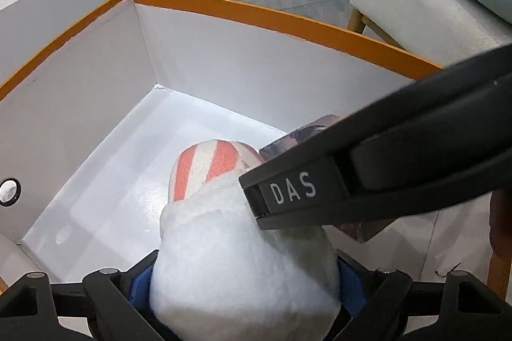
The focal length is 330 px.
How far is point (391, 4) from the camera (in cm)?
57.6
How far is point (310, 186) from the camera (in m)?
0.073
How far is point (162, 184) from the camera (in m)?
0.262
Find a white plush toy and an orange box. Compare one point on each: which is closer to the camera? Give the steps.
White plush toy: pixel (231, 270), depth ≈ 9.6 cm
Orange box: pixel (249, 7), depth ≈ 20.2 cm
Compare the depths: 9.6 < 20.2
Answer: white plush toy
